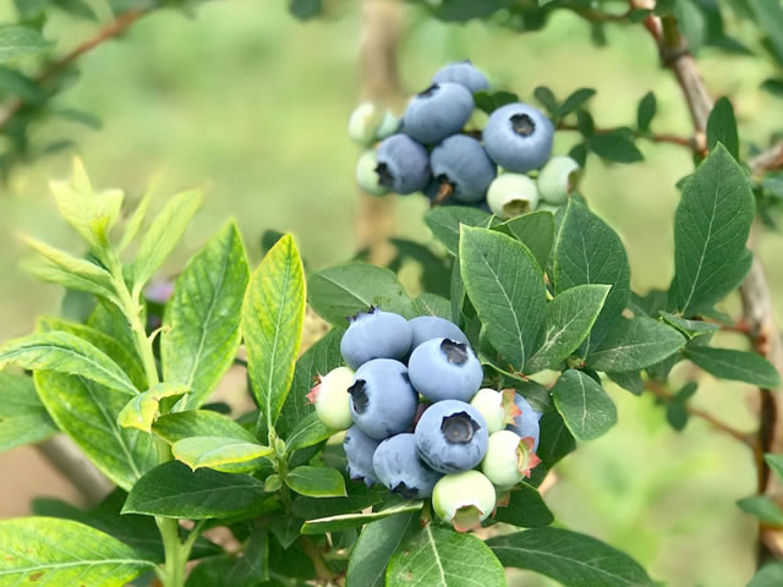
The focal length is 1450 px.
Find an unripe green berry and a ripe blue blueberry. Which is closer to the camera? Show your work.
Unripe green berry: at (557, 180), depth ~ 36.2 cm
Ripe blue blueberry: at (382, 399), depth ~ 27.4 cm
Compare the depths: 27.4 < 36.2
Closer to the camera: ripe blue blueberry
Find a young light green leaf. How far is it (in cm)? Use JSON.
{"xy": [274, 325], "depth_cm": 29.8}
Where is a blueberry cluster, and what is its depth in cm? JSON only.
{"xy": [461, 152], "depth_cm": 36.7}
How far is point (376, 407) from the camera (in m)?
0.27
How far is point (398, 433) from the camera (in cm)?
28.1
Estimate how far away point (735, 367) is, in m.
0.33
